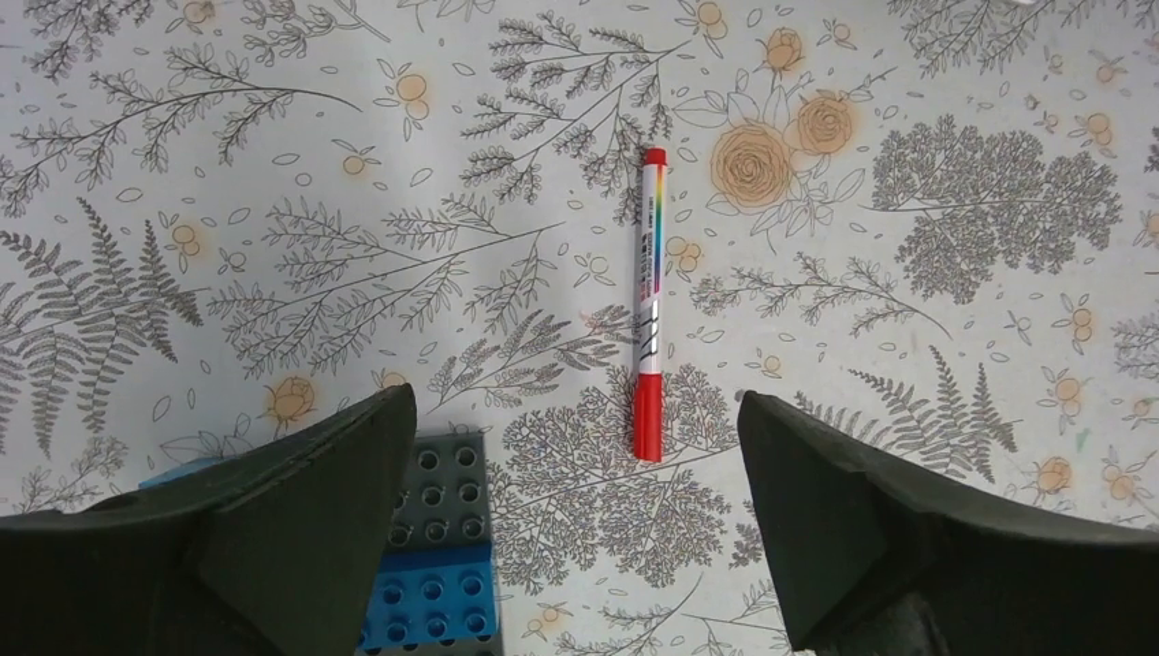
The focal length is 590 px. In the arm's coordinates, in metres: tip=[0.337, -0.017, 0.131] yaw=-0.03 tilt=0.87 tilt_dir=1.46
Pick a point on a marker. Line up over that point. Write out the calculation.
Marker: at (649, 379)
Where the gripper would land: (555, 372)
Error right in the image ≈ 0.042 m
Error up in the image ≈ -0.003 m
Image right, in the arm's axes = (cos(yaw), sin(yaw)) = (cos(-0.03), sin(-0.03)) = (1.000, -0.030)
Image up, in the arm's axes = (-sin(yaw), cos(yaw)) = (0.030, 1.000)
Move = error right × image right + error up × image up = 0.042 × (1.000, -0.030) + (-0.003) × (0.030, 1.000) = (0.042, -0.004) m
Goal = tip + move = (0.337, -0.017) + (0.042, -0.004) = (0.379, -0.021) m
Length of the move = √(0.042² + (-0.004)²) = 0.042 m
Lined up to begin with (within 0.02 m)? 0.042 ≥ 0.02, so no
